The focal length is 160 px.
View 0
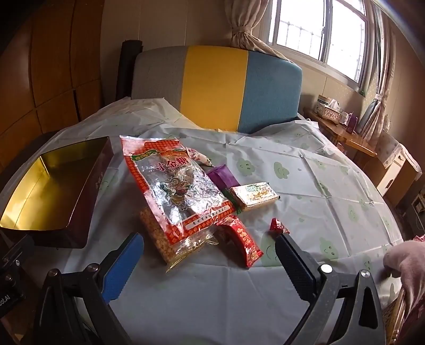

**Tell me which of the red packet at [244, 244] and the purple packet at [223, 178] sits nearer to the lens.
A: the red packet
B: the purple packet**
A

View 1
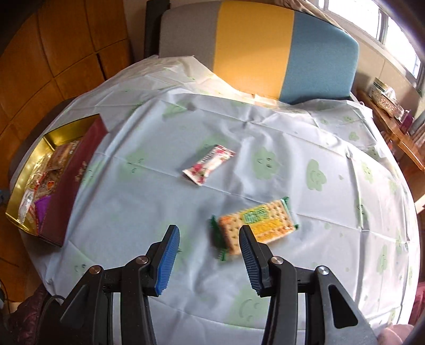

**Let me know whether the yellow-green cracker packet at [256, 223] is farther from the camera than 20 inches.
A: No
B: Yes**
A

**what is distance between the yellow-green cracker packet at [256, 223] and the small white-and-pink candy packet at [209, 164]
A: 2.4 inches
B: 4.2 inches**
B

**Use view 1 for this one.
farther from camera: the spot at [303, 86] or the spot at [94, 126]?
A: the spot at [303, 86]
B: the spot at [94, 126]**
A

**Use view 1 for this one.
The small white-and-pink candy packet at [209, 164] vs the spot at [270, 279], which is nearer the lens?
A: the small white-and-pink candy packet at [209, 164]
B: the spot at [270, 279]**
B

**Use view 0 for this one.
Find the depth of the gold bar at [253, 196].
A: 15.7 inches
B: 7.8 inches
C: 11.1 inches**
C

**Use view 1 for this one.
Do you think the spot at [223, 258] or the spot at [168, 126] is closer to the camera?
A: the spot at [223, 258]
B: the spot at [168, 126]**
A

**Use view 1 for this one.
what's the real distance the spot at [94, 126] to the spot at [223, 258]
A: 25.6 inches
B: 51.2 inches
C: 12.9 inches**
C

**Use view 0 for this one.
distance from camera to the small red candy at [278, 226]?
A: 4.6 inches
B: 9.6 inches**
B

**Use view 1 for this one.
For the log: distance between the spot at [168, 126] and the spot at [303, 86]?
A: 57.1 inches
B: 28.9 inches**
B

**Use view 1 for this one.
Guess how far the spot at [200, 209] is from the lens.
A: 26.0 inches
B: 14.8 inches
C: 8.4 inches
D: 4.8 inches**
C

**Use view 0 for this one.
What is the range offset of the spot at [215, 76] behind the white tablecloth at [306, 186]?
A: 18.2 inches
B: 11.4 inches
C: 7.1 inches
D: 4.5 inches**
A

